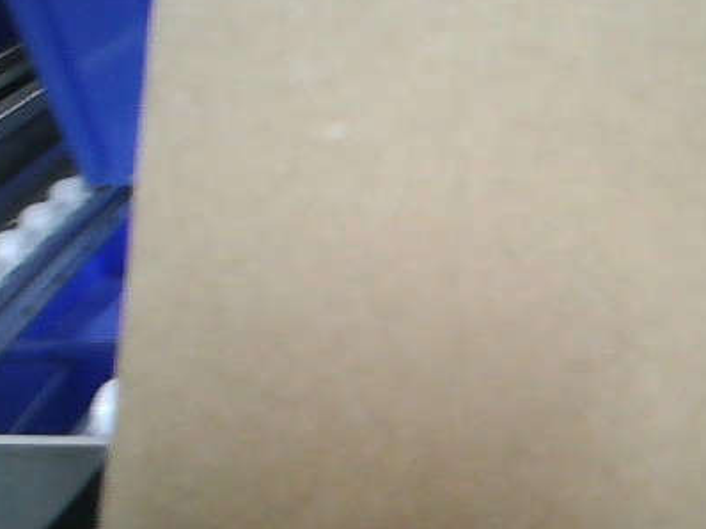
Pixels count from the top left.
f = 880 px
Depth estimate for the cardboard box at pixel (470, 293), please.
Around 7.8 cm
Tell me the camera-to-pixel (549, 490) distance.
Around 7.7 cm
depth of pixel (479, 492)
Around 7.7 cm
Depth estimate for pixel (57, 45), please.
Around 56.7 cm
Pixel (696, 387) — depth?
Around 7.6 cm
